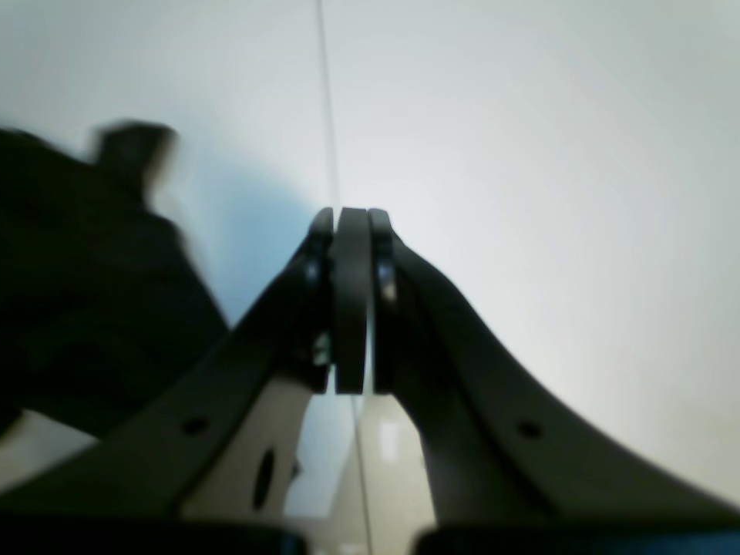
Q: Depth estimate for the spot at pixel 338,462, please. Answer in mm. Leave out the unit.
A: 207
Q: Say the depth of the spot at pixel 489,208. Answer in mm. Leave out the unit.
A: 221
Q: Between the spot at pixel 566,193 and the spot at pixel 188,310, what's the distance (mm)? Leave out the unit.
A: 205
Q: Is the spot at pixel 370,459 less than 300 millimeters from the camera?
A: Yes.
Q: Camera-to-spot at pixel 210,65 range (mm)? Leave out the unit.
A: 248
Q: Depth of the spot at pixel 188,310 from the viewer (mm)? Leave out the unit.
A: 219
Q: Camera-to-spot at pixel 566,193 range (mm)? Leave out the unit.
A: 220
